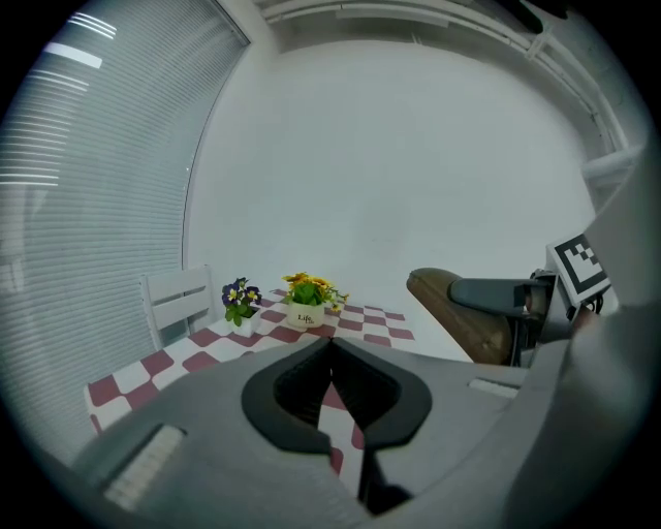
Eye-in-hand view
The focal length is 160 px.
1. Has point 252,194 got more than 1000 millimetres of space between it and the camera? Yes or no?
no
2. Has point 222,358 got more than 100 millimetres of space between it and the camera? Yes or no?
yes
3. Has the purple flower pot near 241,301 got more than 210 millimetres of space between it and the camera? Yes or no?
yes
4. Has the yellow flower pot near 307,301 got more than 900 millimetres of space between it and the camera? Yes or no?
no
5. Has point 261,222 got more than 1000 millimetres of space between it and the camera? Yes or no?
no
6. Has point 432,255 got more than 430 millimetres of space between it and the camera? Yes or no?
yes
